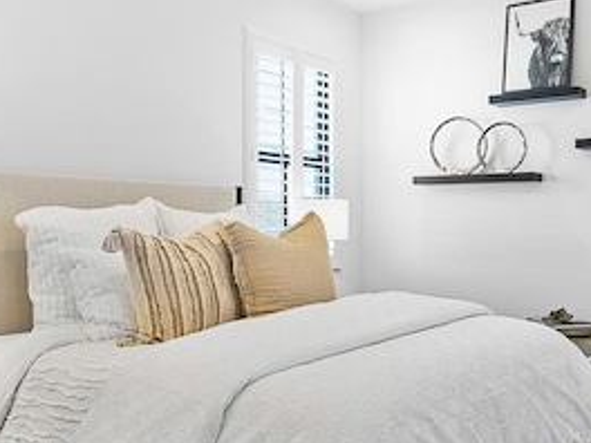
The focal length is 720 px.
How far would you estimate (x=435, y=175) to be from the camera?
4.99 m

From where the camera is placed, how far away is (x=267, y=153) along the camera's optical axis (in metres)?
4.66

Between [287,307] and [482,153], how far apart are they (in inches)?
92.5

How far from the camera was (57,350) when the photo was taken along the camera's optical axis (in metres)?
2.61

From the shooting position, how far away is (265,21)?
4633mm

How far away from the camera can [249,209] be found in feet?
14.7

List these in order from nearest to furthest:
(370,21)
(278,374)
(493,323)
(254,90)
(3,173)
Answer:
(278,374) < (493,323) < (3,173) < (254,90) < (370,21)

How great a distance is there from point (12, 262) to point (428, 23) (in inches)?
127

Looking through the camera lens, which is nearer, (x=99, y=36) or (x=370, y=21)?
(x=99, y=36)

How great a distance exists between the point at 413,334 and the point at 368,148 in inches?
120

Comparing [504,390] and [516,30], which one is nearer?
[504,390]

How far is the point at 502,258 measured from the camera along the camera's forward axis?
15.4 ft

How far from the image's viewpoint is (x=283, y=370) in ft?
6.72

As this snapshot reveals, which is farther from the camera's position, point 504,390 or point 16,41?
point 16,41

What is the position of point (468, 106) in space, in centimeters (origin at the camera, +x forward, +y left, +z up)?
(487, -121, 80)

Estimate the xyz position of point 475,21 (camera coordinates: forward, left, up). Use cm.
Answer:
(483, -125, 138)

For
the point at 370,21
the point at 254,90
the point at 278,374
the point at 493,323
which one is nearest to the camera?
the point at 278,374

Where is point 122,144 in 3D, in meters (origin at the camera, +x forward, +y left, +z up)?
(3.84, 0.86, 0.39)

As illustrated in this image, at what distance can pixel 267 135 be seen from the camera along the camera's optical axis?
4.67 metres

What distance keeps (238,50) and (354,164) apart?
1358mm

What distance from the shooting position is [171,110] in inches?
161

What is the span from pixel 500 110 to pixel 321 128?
126cm

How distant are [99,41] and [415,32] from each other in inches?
93.5
